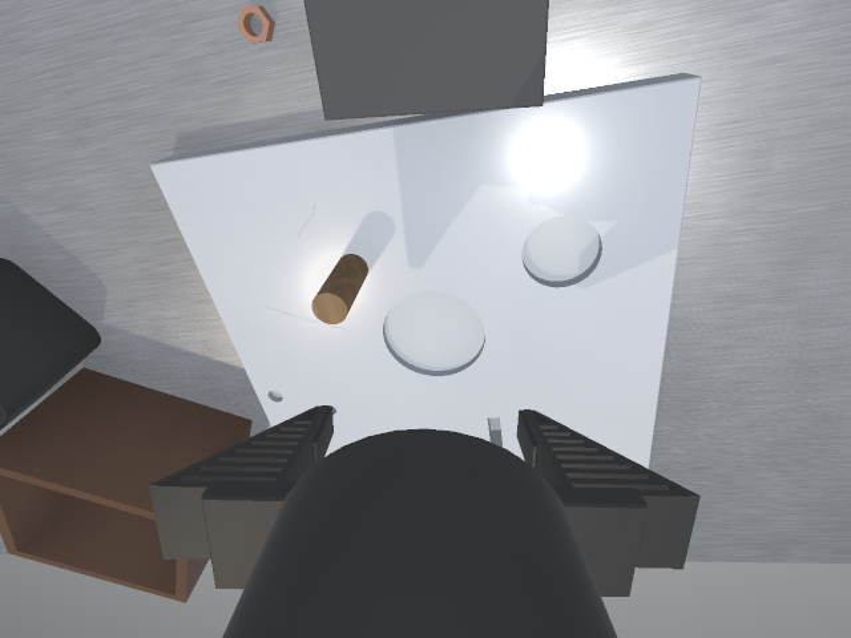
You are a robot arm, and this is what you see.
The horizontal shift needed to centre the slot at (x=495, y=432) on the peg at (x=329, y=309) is 104 millimeters.
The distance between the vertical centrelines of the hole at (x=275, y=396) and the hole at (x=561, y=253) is 147 millimeters.
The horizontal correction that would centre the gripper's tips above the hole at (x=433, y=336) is 5 millimeters.
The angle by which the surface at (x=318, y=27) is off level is 1°.
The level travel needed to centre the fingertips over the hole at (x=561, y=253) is 56 millimeters.
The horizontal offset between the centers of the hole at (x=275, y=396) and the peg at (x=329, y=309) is 84 millimeters.
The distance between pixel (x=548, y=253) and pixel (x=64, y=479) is 227 millimeters.
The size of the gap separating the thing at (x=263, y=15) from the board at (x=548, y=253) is 30 millimeters.
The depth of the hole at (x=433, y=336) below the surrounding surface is 4 millimeters.
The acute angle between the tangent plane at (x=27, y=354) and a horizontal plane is 90°.
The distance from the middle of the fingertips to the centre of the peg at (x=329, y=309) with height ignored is 43 millimeters.
